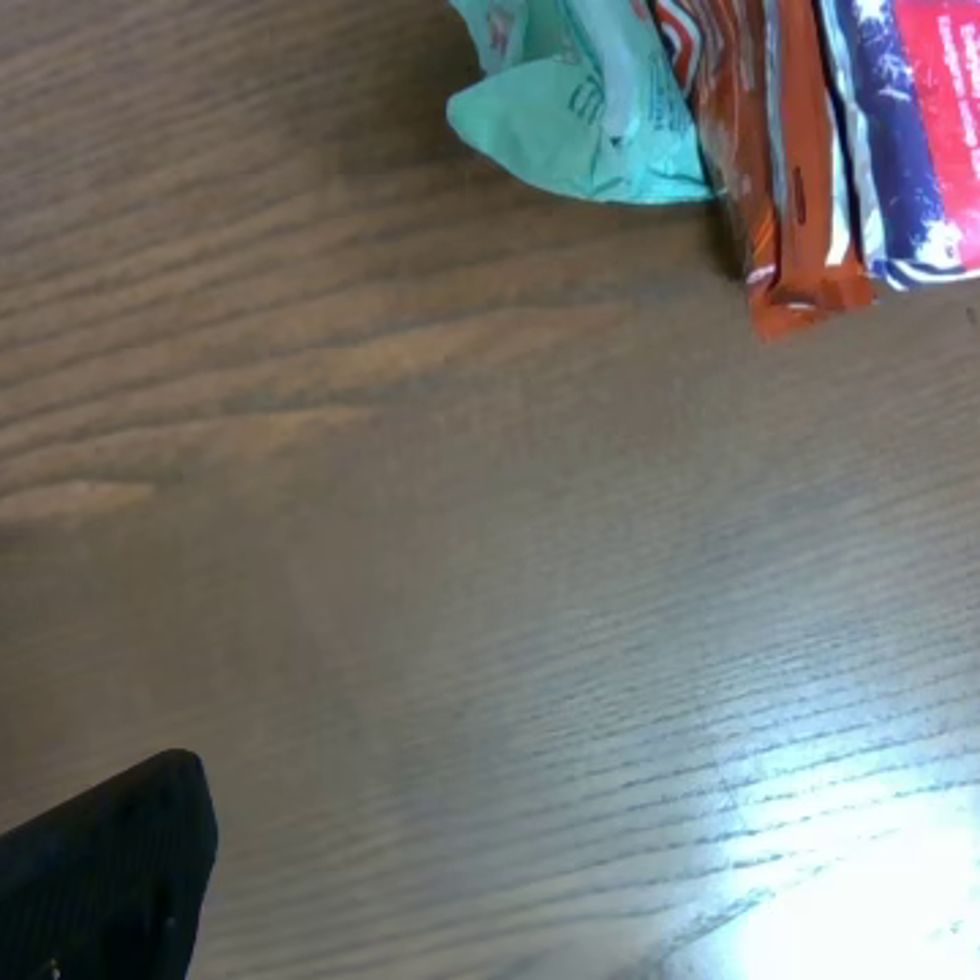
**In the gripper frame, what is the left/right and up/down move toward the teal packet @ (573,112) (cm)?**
1.2 centimetres left / 6.0 centimetres up

